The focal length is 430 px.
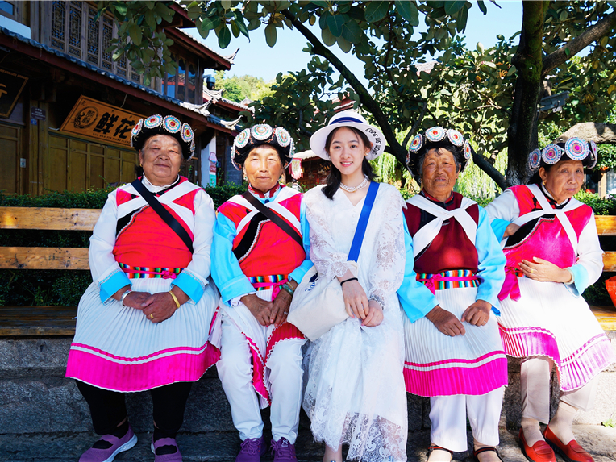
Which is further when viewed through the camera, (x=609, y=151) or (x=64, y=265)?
(x=609, y=151)

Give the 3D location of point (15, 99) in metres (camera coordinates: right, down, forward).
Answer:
(-5.33, -2.40, 8.07)

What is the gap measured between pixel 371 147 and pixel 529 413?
1936mm

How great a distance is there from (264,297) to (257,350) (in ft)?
1.09

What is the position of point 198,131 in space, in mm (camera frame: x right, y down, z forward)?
(-3574, -3280, 14263)

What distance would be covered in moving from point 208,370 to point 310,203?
4.39 ft

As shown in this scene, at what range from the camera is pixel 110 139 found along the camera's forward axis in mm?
10641

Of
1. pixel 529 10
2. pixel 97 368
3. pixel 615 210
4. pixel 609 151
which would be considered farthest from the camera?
pixel 609 151

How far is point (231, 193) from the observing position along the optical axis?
15.5 feet

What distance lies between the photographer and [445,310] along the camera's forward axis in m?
2.56

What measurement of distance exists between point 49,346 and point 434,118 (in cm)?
464

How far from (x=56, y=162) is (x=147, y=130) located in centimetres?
746

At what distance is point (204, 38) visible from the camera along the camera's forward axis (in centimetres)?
266

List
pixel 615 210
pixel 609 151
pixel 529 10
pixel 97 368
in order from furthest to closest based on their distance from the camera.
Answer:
pixel 609 151 > pixel 615 210 > pixel 529 10 > pixel 97 368

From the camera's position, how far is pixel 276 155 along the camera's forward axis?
9.58 ft

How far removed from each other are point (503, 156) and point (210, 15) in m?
15.4

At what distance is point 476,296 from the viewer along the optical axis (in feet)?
8.71

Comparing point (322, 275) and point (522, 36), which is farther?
point (522, 36)

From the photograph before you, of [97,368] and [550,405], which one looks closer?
[97,368]

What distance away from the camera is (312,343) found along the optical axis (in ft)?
8.44

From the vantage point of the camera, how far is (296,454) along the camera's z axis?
2684 mm

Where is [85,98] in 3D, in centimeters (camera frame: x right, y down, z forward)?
(-459, -274, 909)

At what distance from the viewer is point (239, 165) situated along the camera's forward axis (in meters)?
3.09
